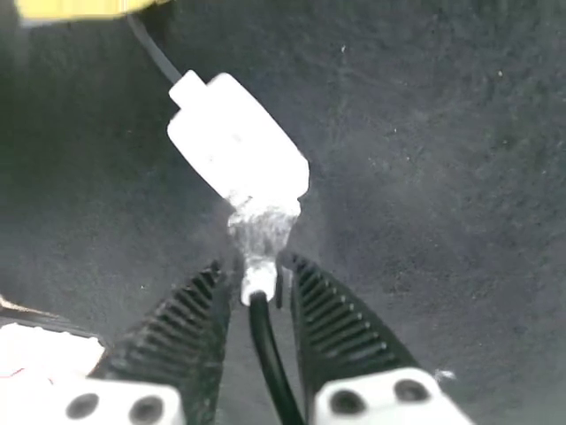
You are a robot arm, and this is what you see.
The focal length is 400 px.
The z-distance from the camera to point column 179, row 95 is 14.1 centimetres.
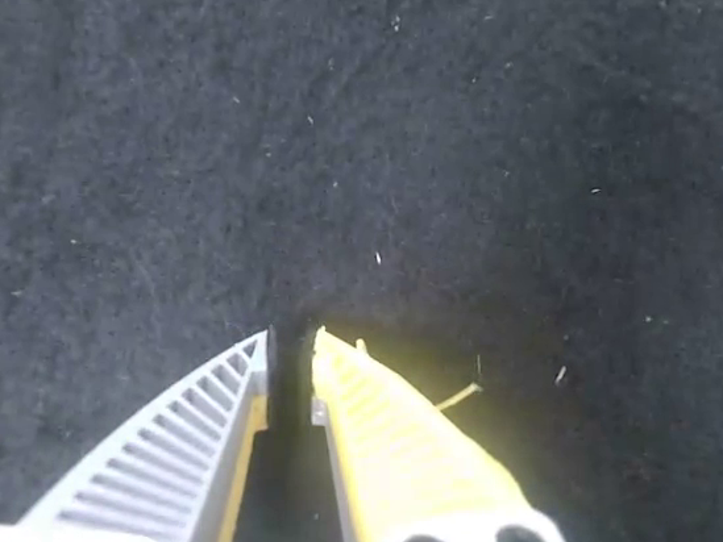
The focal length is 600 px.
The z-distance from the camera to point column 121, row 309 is 12.5 centimetres.
